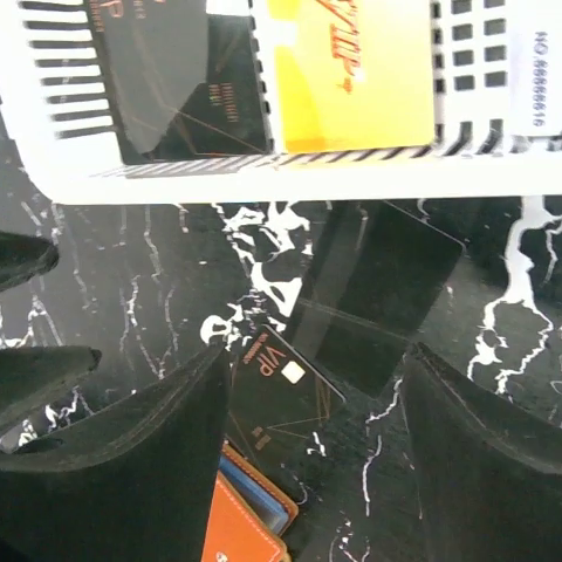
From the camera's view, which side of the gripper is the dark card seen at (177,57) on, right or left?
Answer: left
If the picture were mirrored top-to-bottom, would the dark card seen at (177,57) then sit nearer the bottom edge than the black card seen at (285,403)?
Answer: yes
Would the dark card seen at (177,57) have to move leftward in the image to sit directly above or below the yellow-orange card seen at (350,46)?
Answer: no
